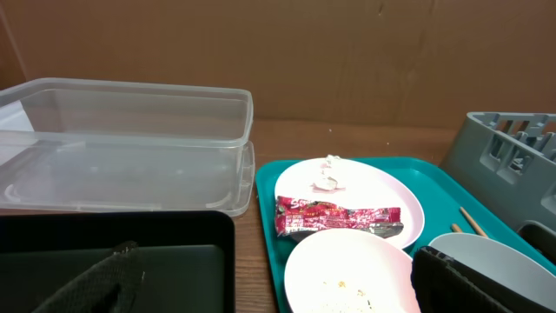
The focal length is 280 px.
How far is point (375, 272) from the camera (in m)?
0.271
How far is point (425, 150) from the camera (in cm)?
54.5
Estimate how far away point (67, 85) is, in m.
0.421
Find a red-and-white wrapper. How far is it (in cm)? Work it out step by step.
Pixel: (304, 216)
Edge pixels: (275, 215), (400, 218)
Span in the image = √((400 − 275)² + (218 − 215)²) = 125 px
Physical span ≈ 13.2 cm
Depth = focal length × physical span / span in the image = 280 × 13.2 / 125 = 29.6 cm
